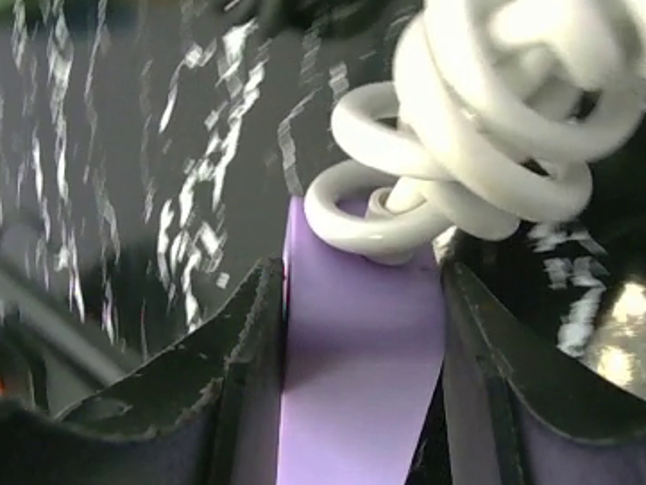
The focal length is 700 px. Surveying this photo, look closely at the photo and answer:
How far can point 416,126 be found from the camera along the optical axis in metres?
0.108

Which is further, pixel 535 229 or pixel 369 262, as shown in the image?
pixel 535 229

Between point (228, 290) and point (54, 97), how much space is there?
0.550 ft

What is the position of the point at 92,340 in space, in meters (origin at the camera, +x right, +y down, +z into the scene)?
(-0.125, 0.053, 0.395)

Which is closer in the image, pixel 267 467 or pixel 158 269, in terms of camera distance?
pixel 267 467

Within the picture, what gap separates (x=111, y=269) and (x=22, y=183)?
11.5cm

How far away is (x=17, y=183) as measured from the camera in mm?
435

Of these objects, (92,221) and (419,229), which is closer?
(419,229)

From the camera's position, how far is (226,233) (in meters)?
0.271

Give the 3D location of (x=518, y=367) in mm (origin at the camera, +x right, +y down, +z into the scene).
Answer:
(25, 16, 90)

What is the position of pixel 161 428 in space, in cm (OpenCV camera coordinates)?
(-1.5, 1.7, 6.8)

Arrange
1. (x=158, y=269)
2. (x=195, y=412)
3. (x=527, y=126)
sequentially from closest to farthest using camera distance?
(x=195, y=412) < (x=527, y=126) < (x=158, y=269)

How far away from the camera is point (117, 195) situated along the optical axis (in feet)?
1.098

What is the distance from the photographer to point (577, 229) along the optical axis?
15.9cm

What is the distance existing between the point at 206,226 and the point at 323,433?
149mm

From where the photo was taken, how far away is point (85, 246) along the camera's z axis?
0.375m

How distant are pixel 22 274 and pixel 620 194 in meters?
0.400

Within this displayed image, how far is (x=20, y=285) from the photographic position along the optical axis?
1.523 ft

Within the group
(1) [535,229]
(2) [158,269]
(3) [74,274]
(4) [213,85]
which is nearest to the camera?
(1) [535,229]

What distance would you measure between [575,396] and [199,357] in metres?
0.049

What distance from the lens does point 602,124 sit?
106 mm

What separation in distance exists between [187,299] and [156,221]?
0.122ft

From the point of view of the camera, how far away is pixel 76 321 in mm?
404
